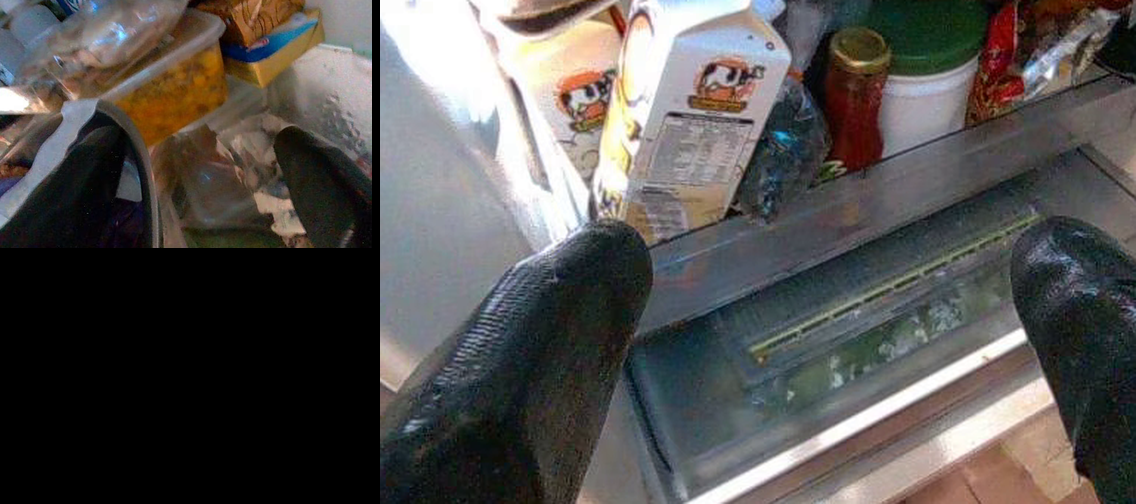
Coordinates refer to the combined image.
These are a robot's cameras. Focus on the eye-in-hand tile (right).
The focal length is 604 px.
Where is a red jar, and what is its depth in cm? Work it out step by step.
Location: (855, 92)
Edges: (848, 170), (860, 27)
Apparent span = √((860 − 848)² + (170 − 27)²) = 144 px
Physical span ≈ 9.7 cm
Distance = focal length × physical span ÷ apparent span = 604 × 9.7 ÷ 144 = 40.7 cm
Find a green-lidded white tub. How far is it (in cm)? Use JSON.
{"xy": [937, 64], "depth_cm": 39.8}
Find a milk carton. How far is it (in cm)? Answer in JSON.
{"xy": [692, 92], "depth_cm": 30.7}
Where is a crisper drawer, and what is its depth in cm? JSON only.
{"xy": [876, 315], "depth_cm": 47.8}
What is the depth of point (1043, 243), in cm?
9.6
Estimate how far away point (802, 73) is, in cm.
37.8
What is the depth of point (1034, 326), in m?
0.093
